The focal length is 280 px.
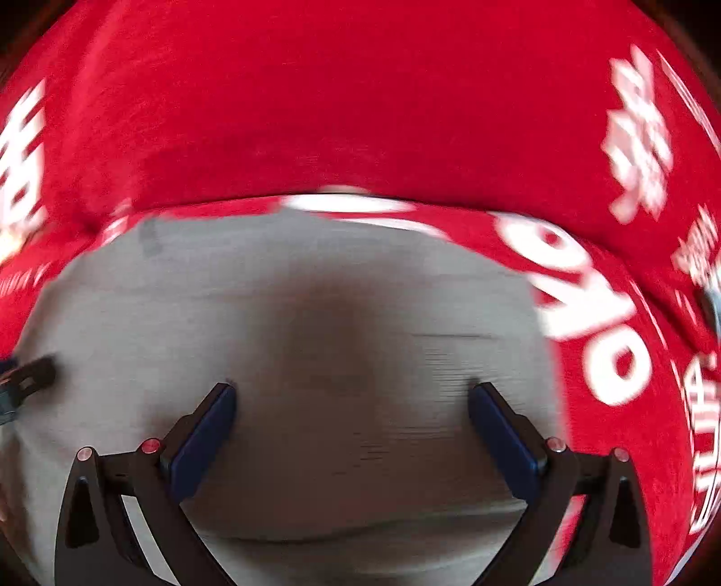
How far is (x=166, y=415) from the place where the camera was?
0.113 metres

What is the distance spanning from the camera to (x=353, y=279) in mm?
164

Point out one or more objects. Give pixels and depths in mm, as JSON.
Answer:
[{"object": "red cloth", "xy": [360, 90], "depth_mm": 131}]

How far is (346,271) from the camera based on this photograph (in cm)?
16.8

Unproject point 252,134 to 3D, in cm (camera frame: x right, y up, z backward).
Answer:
(-6.8, 11.7, -15.2)

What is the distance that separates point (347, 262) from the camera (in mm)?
172

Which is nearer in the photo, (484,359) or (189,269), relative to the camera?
(484,359)

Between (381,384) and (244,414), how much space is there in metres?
0.067

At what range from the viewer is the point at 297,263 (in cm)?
17.3

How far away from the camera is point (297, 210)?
0.665ft

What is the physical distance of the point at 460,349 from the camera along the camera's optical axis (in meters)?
0.139

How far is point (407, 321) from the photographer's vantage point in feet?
0.486

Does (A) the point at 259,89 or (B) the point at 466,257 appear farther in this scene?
(B) the point at 466,257

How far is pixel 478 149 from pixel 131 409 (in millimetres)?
274

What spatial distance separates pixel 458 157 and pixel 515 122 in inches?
2.07

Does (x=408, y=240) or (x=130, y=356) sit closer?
(x=130, y=356)

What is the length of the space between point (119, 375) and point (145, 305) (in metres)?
0.054

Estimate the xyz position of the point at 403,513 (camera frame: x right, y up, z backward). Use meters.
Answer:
(0.022, -0.089, -0.095)
